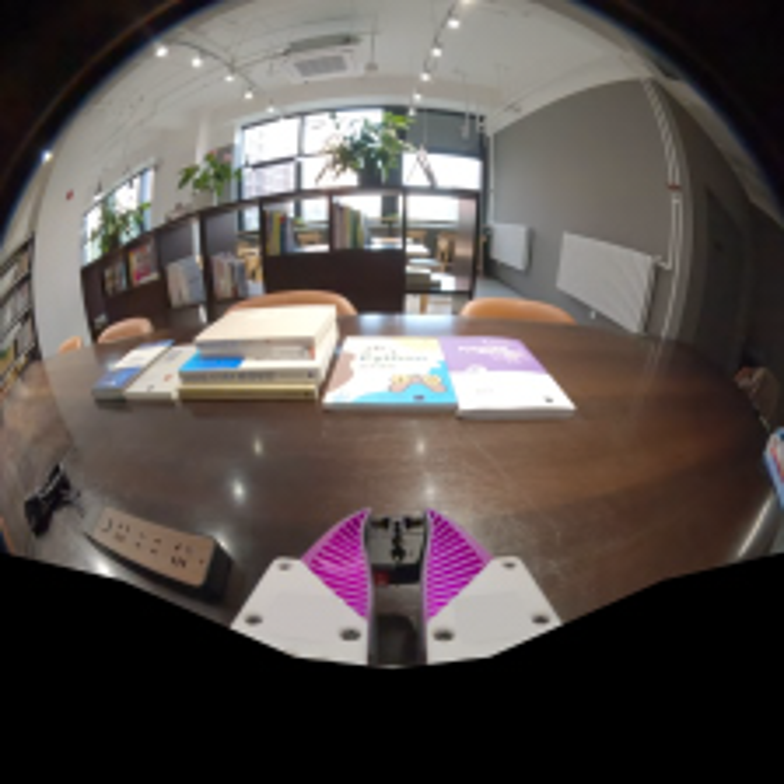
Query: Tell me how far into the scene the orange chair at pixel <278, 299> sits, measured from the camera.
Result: 86.1 centimetres.
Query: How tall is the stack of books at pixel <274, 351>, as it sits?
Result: 9.1 centimetres.
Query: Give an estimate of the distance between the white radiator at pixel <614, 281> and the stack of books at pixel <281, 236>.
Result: 274.2 centimetres.
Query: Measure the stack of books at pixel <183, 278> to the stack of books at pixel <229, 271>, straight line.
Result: 38.9 centimetres.
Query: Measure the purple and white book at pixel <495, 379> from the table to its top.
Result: 1.9 centimetres.
